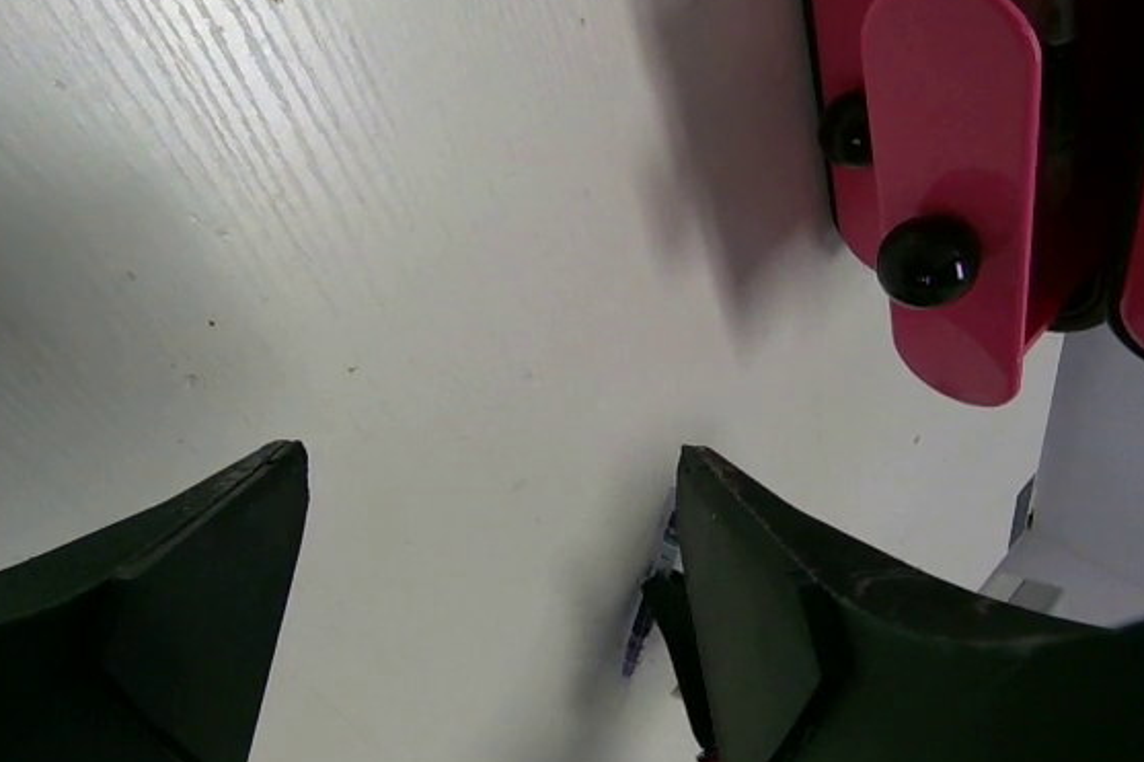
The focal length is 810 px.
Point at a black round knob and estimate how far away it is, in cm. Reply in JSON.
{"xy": [927, 265], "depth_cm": 25.1}
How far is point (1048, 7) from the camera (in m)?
0.258
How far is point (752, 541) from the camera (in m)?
0.100
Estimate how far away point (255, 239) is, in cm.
21.9
